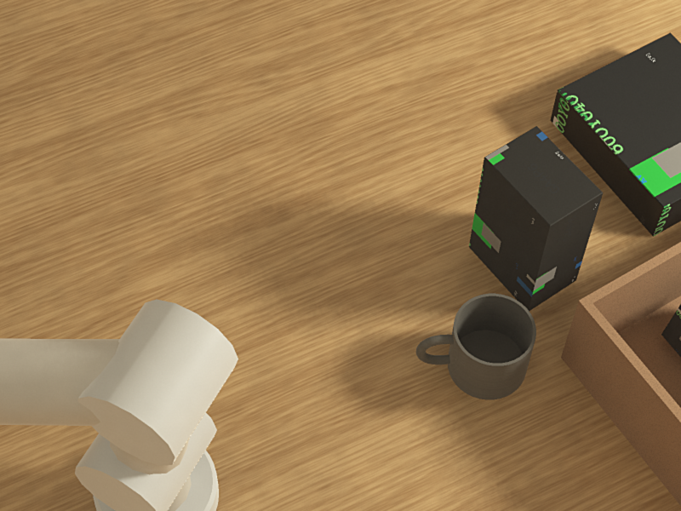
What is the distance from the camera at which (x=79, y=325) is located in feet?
4.846

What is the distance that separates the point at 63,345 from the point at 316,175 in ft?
1.750

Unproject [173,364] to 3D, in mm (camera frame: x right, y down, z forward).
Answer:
(-133, 86, 1089)

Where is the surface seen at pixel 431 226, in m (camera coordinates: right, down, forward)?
(0.103, -0.033, 1.552)

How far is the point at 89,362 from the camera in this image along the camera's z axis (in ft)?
3.623

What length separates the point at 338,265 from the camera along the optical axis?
1.522m

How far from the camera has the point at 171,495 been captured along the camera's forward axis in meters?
1.250

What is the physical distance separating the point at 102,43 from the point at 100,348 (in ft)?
2.211

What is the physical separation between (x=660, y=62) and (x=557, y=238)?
13.55 inches

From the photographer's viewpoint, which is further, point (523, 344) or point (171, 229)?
point (171, 229)

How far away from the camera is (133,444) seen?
1.120 metres

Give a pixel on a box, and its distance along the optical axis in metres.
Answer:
(632,129), 1.556 metres

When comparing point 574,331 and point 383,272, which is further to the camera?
point 383,272

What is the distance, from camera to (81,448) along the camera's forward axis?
140.1cm

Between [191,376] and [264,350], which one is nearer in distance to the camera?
[191,376]

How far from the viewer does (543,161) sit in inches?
54.76

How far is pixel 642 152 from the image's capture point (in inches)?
60.55

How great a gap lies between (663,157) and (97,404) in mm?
749
